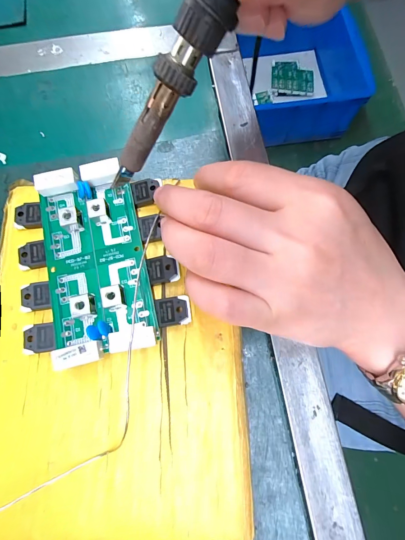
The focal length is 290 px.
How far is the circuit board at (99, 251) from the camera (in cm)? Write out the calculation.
Endpoints: (89, 162), (89, 362)
True size ≈ 11.0 cm
Size in pixels = 362 - 162 = 200 px
Distance = focal length · true size / size in pixels = 290 · 11.0 / 200 = 15.9 cm
